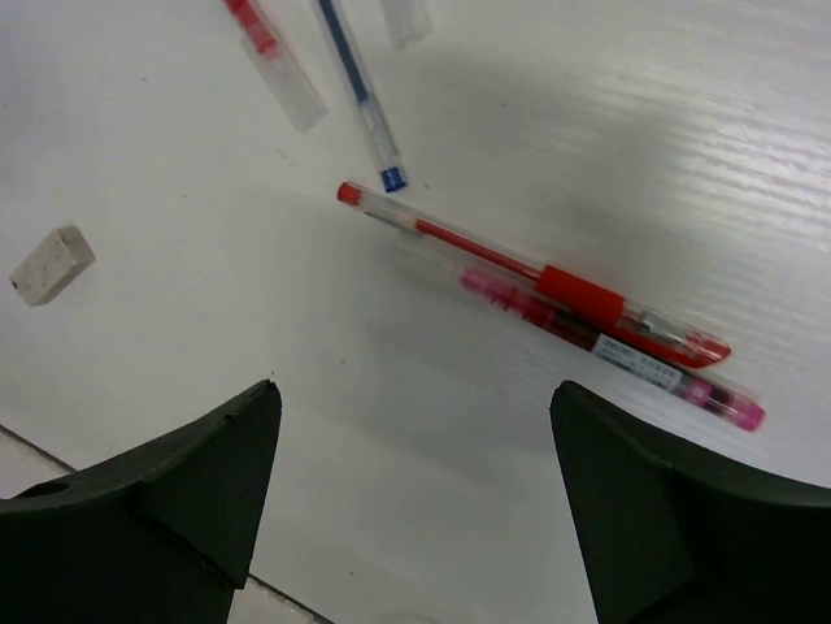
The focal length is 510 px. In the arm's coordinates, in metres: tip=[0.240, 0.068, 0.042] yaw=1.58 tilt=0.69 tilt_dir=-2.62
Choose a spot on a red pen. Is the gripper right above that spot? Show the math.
Red pen: pixel (670, 341)
Spot straight below the gripper: (471, 337)
Error right in the image ≈ 0.070 m
Error up in the image ≈ 0.008 m
Image right, in the arm's axes = (cos(yaw), sin(yaw)) = (cos(1.58), sin(1.58)) = (-0.009, 1.000)
Image up, in the arm's axes = (-sin(yaw), cos(yaw)) = (-1.000, -0.009)
Move = error right × image right + error up × image up = 0.070 × (-0.009, 1.000) + 0.008 × (-1.000, -0.009) = (-0.009, 0.070) m
Goal = tip + move = (0.240, 0.068) + (-0.009, 0.070) = (0.231, 0.138) m
Length of the move = √((-0.009)² + 0.070²) = 0.071 m
Lined up (within 0.02 m)? 0.071 ≥ 0.02, so no
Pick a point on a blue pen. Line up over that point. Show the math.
Blue pen: pixel (382, 146)
Spot straight below the gripper: (471, 337)
Error right in the image ≈ -0.034 m
Error up in the image ≈ 0.072 m
Image right, in the arm's axes = (cos(yaw), sin(yaw)) = (cos(1.58), sin(1.58)) = (-0.009, 1.000)
Image up, in the arm's axes = (-sin(yaw), cos(yaw)) = (-1.000, -0.009)
Move = error right × image right + error up × image up = -0.034 × (-0.009, 1.000) + 0.072 × (-1.000, -0.009) = (-0.072, -0.035) m
Goal = tip + move = (0.240, 0.068) + (-0.072, -0.035) = (0.168, 0.033) m
Length of the move = √((-0.072)² + (-0.035)²) = 0.080 m
Lined up before the move (within 0.02 m)? 0.080 ≥ 0.02, so no
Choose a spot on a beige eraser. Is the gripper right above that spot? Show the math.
Beige eraser: pixel (65, 254)
Spot straight below the gripper: (471, 337)
Error right in the image ≈ -0.209 m
Error up in the image ≈ 0.026 m
Image right, in the arm's axes = (cos(yaw), sin(yaw)) = (cos(1.58), sin(1.58)) = (-0.009, 1.000)
Image up, in the arm's axes = (-sin(yaw), cos(yaw)) = (-1.000, -0.009)
Move = error right × image right + error up × image up = -0.209 × (-0.009, 1.000) + 0.026 × (-1.000, -0.009) = (-0.024, -0.209) m
Goal = tip + move = (0.240, 0.068) + (-0.024, -0.209) = (0.216, -0.141) m
Length of the move = √((-0.024)² + (-0.209)²) = 0.210 m
Lined up (within 0.02 m)? 0.210 ≥ 0.02, so no
